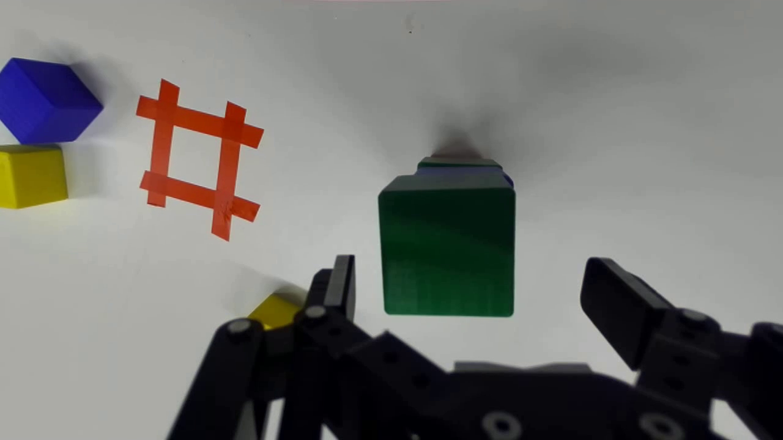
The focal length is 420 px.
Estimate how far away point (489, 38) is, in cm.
32.0
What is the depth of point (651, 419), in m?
0.070
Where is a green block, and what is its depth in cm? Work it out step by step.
Location: (444, 212)
Opposite edges: (381, 244), (514, 244)
Size in the image = 514 - 381 = 133 px
True size ≈ 4.8 cm
Depth = focal length × true size / size in the image = 420 × 4.8 / 133 = 15.2 cm
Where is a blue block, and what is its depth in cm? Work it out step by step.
Location: (50, 106)
Opposite edges: (51, 63), (51, 143)
Size in the image = 143 - 63 = 80 px
True size ≈ 6.8 cm
Depth = focal length × true size / size in the image = 420 × 6.8 / 80 = 35.7 cm
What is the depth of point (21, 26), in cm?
37.7
